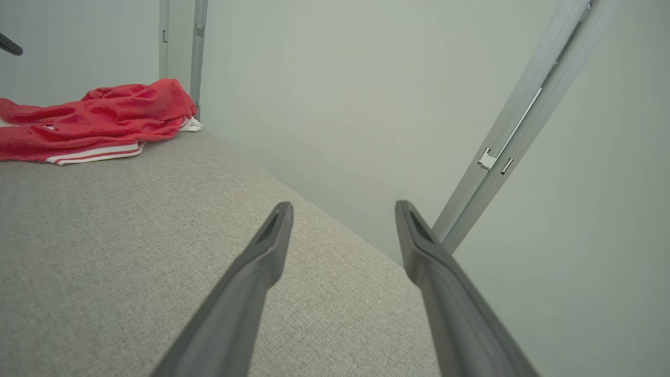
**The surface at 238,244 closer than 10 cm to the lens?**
no

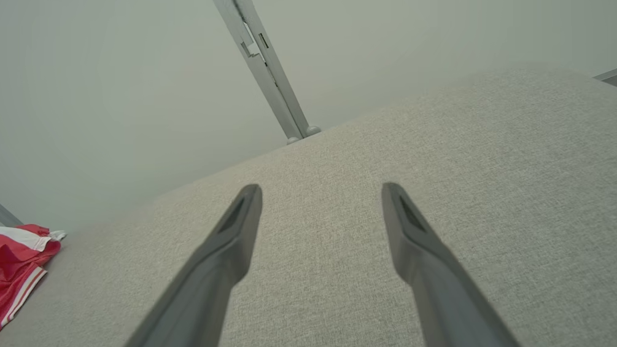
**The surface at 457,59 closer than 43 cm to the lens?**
no

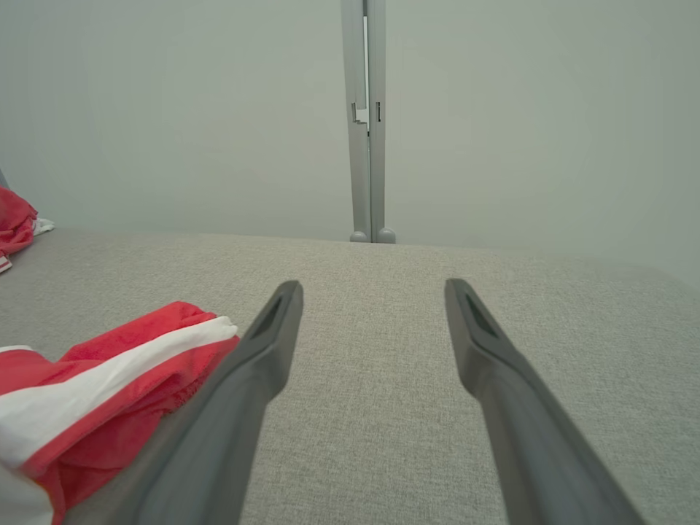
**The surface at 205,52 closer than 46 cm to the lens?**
no

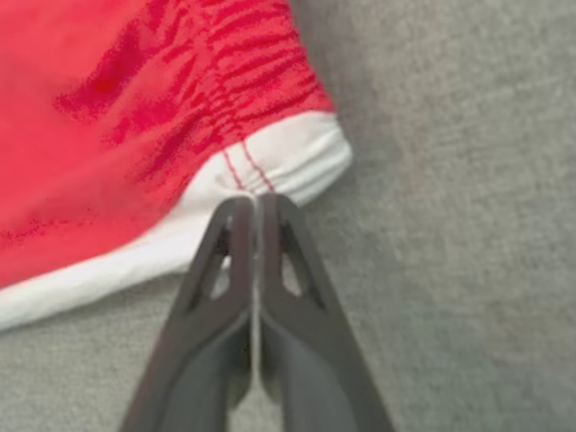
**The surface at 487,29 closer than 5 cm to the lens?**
no

